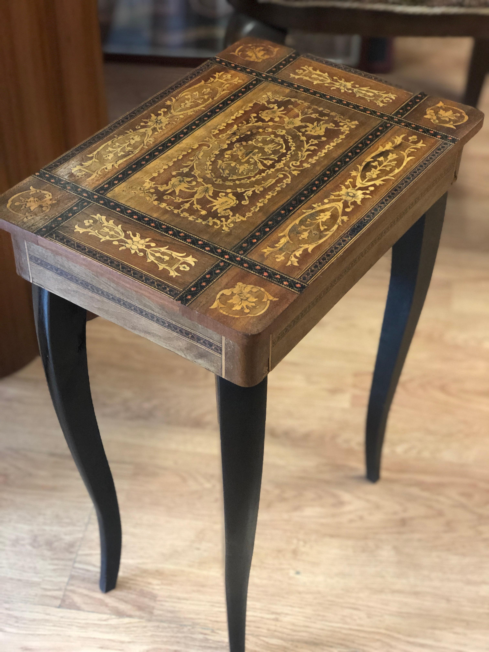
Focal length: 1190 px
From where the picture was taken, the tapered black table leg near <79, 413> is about 45.6 inches away.
